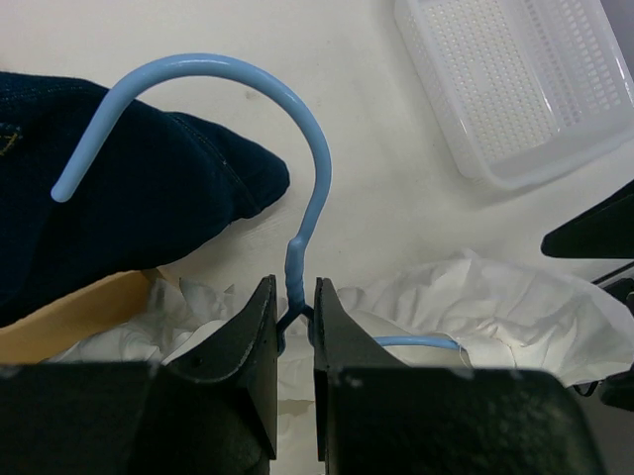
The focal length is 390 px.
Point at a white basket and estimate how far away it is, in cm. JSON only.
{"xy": [515, 89], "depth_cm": 61.0}
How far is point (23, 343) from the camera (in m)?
0.456
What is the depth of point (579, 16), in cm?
56.9
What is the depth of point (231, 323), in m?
0.099
